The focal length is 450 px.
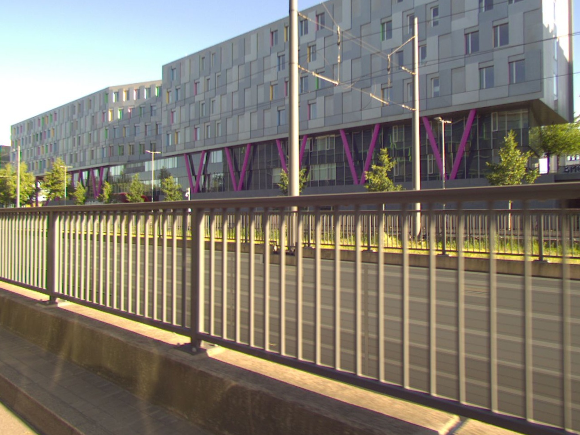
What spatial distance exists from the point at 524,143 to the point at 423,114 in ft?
33.2

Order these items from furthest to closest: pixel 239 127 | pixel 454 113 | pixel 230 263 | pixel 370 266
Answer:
1. pixel 239 127
2. pixel 454 113
3. pixel 230 263
4. pixel 370 266

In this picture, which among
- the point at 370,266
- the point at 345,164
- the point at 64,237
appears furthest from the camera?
the point at 345,164

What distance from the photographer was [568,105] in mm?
51719

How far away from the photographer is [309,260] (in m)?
12.3

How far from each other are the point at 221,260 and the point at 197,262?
123 cm

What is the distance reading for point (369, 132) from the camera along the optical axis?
5388 centimetres

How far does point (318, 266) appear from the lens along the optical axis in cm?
1215

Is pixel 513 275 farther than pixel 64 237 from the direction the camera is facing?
Yes

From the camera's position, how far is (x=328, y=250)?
12.0 metres

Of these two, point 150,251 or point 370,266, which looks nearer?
point 370,266

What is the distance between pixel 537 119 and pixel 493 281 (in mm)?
47562

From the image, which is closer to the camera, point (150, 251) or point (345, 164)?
point (150, 251)

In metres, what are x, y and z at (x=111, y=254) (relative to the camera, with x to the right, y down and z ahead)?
(-7.75, 1.56, 19.49)

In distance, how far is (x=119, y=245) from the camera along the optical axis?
19.2m

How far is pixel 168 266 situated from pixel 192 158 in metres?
61.0

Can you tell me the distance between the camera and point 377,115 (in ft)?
169

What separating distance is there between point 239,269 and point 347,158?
1660 inches

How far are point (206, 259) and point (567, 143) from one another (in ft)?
199

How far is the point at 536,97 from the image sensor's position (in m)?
40.8

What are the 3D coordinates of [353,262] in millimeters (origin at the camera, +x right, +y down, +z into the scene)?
(1603, 1108, 11481)

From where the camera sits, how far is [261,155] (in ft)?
215

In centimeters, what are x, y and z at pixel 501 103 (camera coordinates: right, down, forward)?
(2018, -1057, 4269)
